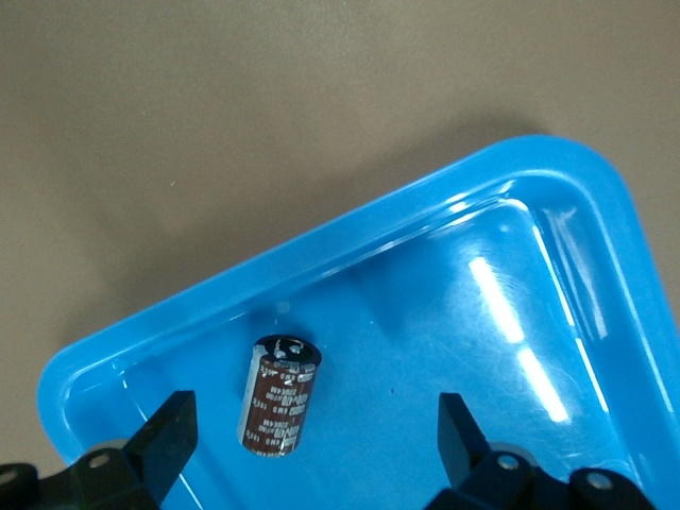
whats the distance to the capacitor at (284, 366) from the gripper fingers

About 24 mm.

